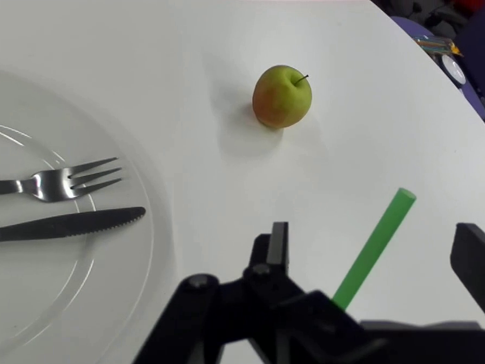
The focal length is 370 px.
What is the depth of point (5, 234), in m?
0.238
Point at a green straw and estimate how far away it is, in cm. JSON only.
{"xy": [403, 200], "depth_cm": 14.5}
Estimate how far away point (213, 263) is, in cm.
33.4
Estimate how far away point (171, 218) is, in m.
0.331
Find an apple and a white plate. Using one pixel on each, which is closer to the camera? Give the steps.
Apple: at (283, 96), depth ≈ 40.7 cm
White plate: at (50, 292), depth ≈ 24.6 cm
Comparison: 24.6 < 40.7
Answer: white plate
